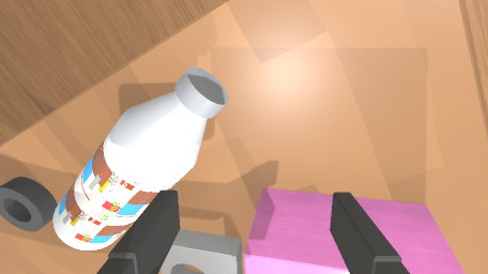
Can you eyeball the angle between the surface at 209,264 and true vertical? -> 90 degrees.
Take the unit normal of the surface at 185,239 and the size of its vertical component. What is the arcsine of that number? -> 0 degrees.
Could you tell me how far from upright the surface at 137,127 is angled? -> 50 degrees.
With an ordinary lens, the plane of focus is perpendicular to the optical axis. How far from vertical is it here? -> 61 degrees.
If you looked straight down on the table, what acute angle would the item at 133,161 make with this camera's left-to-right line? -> 48 degrees.
